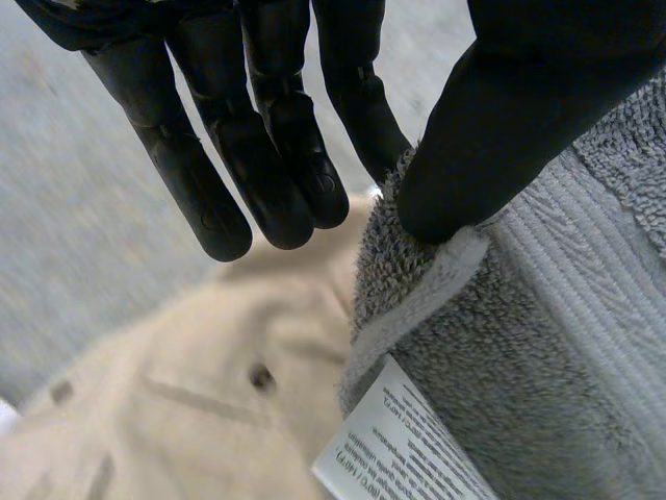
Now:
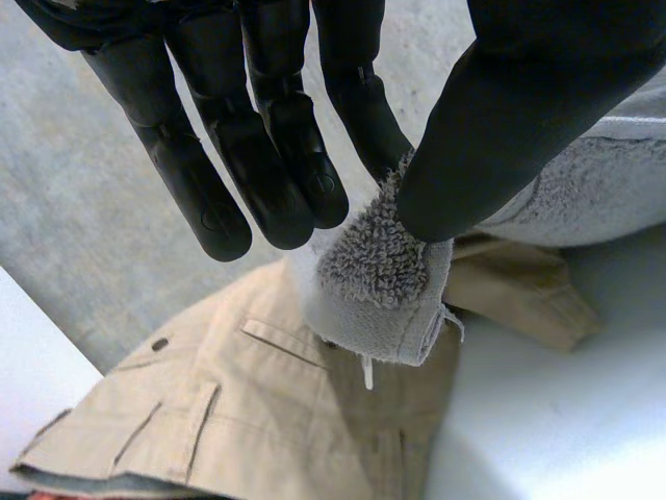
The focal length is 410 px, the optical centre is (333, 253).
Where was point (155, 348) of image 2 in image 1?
[56, 398]
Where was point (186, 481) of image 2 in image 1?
out of view
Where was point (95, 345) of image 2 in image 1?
[7, 378]
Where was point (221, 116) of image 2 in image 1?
on the gripper
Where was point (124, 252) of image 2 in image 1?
[35, 271]
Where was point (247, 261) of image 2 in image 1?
[182, 272]
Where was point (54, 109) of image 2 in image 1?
out of view
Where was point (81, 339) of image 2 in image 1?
out of view
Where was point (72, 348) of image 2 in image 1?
out of view
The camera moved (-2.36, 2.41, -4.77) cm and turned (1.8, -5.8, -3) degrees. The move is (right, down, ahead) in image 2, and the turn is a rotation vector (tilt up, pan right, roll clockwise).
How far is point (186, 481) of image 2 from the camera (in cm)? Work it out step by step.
In image 1: out of view, so can't triangulate
Depth by eye ≈ 22.0 cm
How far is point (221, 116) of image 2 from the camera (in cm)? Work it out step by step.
In image 1: it moves with the camera, so can't triangulate
Depth by eye ≈ 11.7 cm
